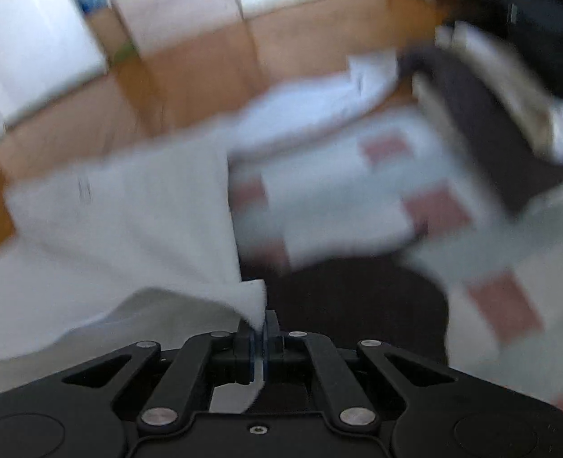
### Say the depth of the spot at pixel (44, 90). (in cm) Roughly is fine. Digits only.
117

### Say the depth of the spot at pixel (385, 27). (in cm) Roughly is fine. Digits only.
76

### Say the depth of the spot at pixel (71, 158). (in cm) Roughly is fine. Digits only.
69

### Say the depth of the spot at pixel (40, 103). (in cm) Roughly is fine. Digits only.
120

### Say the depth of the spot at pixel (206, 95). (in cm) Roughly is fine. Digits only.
68

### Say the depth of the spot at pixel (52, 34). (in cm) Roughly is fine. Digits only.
99

